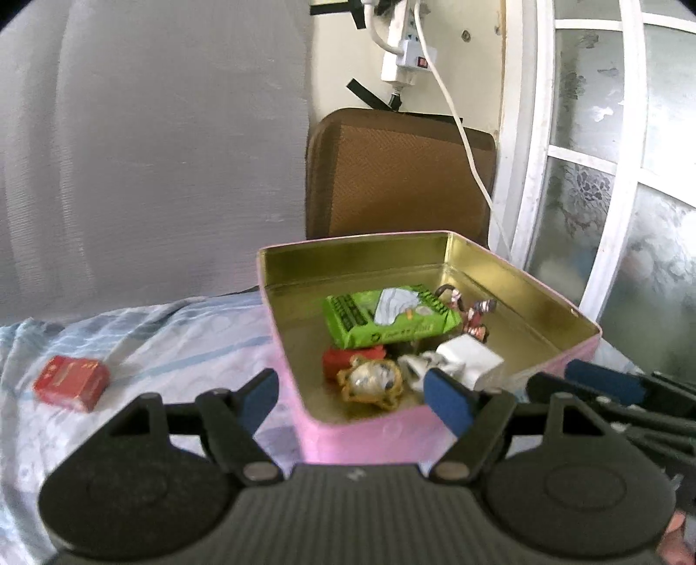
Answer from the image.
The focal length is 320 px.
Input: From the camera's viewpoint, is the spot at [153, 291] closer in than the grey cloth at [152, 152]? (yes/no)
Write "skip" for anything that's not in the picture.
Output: no
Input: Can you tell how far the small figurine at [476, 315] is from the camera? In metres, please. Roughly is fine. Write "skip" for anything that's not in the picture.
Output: 0.33 m
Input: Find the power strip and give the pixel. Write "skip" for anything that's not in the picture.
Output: [405, 57]
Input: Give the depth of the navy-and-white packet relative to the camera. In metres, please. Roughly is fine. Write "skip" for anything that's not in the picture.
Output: skip
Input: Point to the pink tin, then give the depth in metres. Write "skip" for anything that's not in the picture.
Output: [370, 435], 0.17 m
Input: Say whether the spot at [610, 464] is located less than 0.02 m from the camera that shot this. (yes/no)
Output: no
